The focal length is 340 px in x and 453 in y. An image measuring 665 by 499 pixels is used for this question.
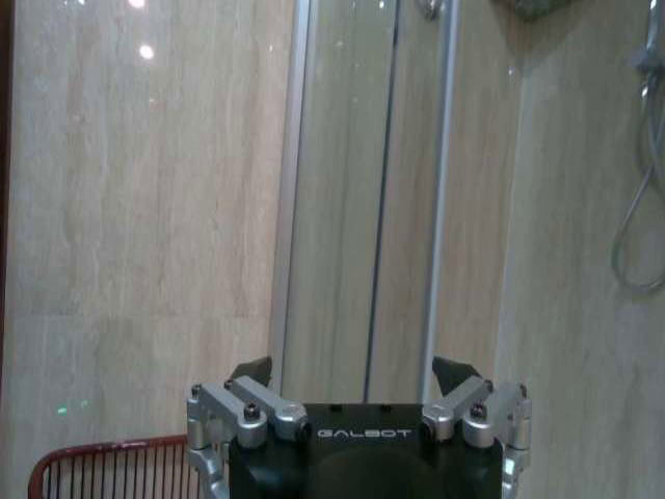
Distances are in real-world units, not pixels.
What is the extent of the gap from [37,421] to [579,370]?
129.1cm

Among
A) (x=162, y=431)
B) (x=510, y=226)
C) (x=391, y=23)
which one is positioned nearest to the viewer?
(x=391, y=23)

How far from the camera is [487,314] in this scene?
3.843 ft

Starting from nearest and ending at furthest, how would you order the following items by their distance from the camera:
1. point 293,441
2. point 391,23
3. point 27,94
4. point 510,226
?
point 293,441 → point 391,23 → point 27,94 → point 510,226

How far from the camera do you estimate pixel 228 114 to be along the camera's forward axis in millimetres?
759

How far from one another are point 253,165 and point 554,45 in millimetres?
1025

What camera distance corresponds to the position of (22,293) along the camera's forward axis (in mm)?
620

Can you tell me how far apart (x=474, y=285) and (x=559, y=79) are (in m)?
0.560

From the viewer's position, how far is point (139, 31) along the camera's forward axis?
67.3 cm

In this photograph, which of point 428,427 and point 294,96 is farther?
point 294,96

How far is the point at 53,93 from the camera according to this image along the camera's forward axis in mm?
620

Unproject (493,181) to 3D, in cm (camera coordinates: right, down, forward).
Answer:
(52.7, -18.1, 115.3)

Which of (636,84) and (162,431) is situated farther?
(636,84)

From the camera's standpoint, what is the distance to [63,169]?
634 millimetres

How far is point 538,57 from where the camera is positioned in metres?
1.152

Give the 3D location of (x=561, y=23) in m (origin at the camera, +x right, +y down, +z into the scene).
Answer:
(0.722, -0.553, 1.096)

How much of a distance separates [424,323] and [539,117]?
0.969 metres

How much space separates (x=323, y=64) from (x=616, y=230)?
84.4 cm

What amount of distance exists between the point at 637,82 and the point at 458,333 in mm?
702

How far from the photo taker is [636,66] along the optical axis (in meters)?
0.853

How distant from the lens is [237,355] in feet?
2.619

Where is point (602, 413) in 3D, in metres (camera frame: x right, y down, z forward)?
(0.703, 0.322, 0.899)

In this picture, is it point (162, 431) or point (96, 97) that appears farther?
point (162, 431)
